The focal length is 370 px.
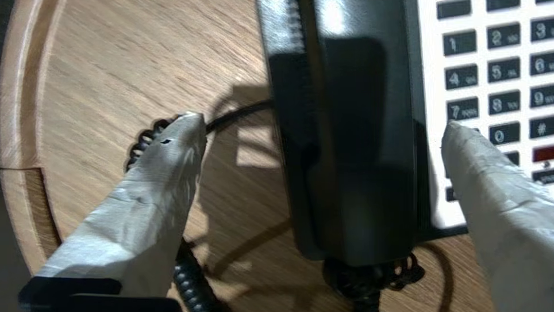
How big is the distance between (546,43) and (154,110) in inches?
7.71

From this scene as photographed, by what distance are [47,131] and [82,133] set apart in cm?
1.8

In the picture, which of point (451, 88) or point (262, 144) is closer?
point (451, 88)

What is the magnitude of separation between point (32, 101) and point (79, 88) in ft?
0.082

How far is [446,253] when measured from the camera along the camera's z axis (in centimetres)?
22.8

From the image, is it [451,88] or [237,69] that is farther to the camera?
[237,69]

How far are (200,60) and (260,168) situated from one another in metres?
0.072

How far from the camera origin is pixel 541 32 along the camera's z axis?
0.144m

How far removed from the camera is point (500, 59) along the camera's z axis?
0.481ft

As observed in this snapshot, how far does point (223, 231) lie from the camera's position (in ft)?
0.746

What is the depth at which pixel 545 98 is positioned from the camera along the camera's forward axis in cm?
15.1

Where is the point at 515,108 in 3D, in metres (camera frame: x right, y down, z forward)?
(0.100, -0.020, 0.152)

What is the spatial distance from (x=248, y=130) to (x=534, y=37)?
14.2cm

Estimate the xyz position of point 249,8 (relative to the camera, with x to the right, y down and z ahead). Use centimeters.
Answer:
(-1.5, -8.2, 20.7)

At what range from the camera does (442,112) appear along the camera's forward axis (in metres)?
0.153

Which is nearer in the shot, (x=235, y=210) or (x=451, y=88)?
(x=451, y=88)

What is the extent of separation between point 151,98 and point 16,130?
72 millimetres

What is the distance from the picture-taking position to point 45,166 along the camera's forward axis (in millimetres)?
219

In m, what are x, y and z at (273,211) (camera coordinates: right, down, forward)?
(-0.002, 0.033, 0.223)

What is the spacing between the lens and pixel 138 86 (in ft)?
0.720

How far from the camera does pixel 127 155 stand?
21.3 centimetres
